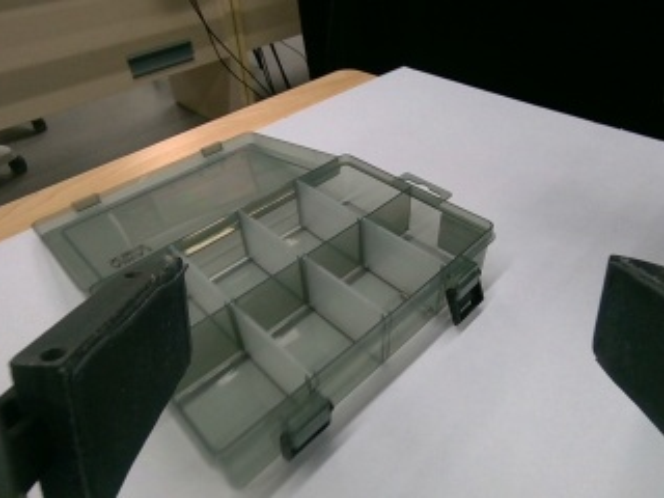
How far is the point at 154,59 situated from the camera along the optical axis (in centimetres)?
132.4

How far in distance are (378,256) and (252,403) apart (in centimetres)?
11.4

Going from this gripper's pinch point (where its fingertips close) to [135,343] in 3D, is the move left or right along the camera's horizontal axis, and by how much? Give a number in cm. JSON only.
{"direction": "left", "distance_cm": 4.3}

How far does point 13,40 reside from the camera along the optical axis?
1.076m

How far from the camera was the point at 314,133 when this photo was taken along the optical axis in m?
0.452

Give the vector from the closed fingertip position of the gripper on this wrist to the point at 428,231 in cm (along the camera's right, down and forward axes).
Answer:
(5.3, -2.0, 19.3)

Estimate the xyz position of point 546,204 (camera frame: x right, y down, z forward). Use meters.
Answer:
(0.167, -0.035, 0.345)

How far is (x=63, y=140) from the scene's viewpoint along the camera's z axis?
1.763m

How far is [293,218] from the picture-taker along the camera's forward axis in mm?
330

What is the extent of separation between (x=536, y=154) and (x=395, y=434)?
0.299 m

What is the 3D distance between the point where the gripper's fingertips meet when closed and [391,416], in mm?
132

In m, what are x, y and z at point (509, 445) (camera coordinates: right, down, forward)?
(0.083, 0.091, 0.207)

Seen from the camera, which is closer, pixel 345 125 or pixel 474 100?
pixel 345 125

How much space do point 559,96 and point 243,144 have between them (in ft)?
2.454

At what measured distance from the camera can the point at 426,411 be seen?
0.221 m

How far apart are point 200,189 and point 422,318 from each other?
0.210 meters

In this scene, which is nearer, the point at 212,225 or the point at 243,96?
the point at 212,225

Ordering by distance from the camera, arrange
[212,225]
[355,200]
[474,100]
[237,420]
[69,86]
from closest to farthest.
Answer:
1. [237,420]
2. [212,225]
3. [355,200]
4. [474,100]
5. [69,86]

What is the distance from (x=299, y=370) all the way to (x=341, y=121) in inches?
13.04

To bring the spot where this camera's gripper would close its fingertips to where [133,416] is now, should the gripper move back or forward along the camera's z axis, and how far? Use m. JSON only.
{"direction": "back", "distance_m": 0.043}

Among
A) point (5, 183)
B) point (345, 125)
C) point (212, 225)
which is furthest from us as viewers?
point (5, 183)

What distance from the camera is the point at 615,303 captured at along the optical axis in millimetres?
86

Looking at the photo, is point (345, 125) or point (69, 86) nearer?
point (345, 125)

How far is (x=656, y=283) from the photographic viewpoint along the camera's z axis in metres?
0.078

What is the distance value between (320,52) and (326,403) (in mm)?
1355

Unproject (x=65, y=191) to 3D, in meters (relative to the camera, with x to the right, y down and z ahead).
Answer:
(-0.249, -0.053, 0.425)

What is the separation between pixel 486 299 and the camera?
276 mm
